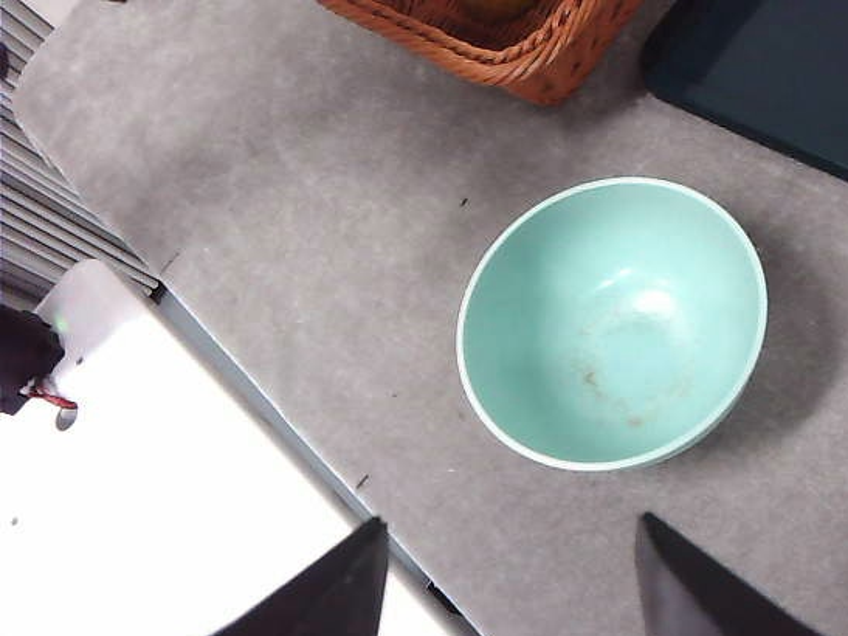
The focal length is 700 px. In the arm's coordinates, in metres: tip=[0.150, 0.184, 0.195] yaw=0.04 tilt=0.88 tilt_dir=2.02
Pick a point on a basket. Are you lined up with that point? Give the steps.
Basket: pixel (538, 55)
Where the gripper would land if lowered straight down: (701, 618)
Offset right in the picture ≈ -0.036 m
Offset up in the picture ≈ 0.235 m
Picture right, in the arm's axes = (cos(yaw), sin(yaw)) = (cos(0.04), sin(0.04)) = (0.999, 0.040)
Picture up, in the arm's axes = (-sin(yaw), cos(yaw)) = (-0.040, 0.999)
Move = offset right × picture right + offset up × picture up = -0.036 × (0.999, 0.040) + 0.235 × (-0.040, 0.999) = (-0.045, 0.233) m
Goal = tip + move = (0.150, 0.184) + (-0.045, 0.233) = (0.105, 0.417) m
Distance to move = √((-0.045)² + 0.233²) = 0.237 m
Lined up (within 0.02 m)? 0.237 ≥ 0.02, so no
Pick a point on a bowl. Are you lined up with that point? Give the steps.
Bowl: pixel (611, 318)
Where the gripper would land if lowered straight down: (701, 618)
Offset right in the picture ≈ -0.025 m
Offset up in the picture ≈ 0.129 m
Picture right, in the arm's axes = (cos(yaw), sin(yaw)) = (cos(0.04), sin(0.04)) = (0.999, 0.040)
Picture up, in the arm's axes = (-sin(yaw), cos(yaw)) = (-0.040, 0.999)
Move = offset right × picture right + offset up × picture up = -0.025 × (0.999, 0.040) + 0.129 × (-0.040, 0.999) = (-0.030, 0.128) m
Goal = tip + move = (0.150, 0.184) + (-0.030, 0.128) = (0.120, 0.312) m
Distance to move = √((-0.030)² + 0.128²) = 0.131 m
Lined up (within 0.02 m)? 0.131 ≥ 0.02, so no
